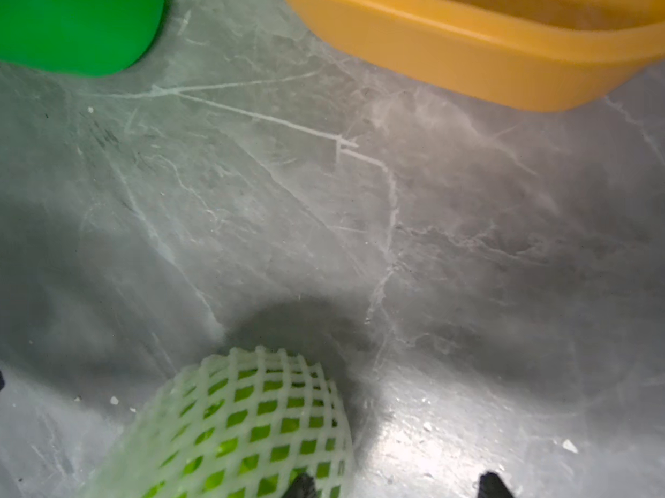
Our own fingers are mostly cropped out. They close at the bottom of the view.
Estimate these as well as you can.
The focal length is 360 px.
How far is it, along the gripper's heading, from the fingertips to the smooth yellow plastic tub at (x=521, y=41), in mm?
30 mm
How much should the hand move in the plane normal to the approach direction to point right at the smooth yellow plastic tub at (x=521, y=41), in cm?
Right: 2.8 cm / up: 9.8 cm
